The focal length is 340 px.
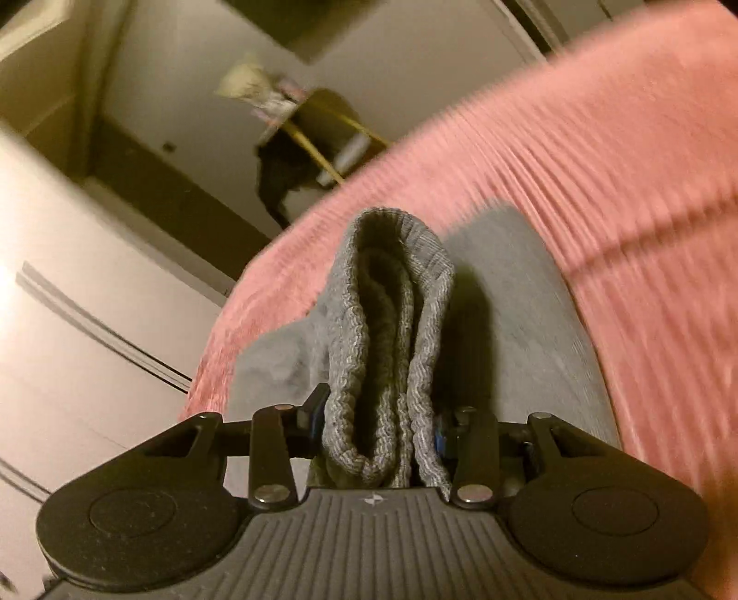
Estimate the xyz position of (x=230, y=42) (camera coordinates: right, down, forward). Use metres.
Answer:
(-0.835, -1.575, 1.437)

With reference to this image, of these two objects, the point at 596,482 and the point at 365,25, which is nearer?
the point at 596,482

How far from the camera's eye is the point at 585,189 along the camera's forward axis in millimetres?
218

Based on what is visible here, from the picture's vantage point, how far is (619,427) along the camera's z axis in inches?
5.39

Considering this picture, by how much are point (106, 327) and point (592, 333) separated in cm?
172.1

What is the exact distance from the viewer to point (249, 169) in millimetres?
2266

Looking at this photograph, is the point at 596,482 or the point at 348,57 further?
the point at 348,57

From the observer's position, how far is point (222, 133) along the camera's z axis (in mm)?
2015

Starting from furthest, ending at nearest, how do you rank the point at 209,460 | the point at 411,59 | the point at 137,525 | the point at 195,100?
the point at 195,100, the point at 411,59, the point at 209,460, the point at 137,525

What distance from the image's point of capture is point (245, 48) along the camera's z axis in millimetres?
1474

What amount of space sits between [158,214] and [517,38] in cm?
277.6

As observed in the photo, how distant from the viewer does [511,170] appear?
296 mm

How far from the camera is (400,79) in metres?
1.57

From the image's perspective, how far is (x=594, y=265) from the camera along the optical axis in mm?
186

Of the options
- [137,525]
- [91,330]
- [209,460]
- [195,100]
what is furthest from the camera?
[195,100]

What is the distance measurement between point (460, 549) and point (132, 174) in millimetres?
3192

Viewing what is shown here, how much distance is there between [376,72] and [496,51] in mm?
656

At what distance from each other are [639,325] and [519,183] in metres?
0.18

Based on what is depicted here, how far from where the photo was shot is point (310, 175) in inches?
74.65

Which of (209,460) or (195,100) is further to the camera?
(195,100)

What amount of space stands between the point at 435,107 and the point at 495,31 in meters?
0.59

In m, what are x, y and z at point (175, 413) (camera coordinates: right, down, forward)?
(-0.926, 0.486, 1.386)

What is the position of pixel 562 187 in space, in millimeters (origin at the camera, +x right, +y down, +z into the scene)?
(154, -100, 237)
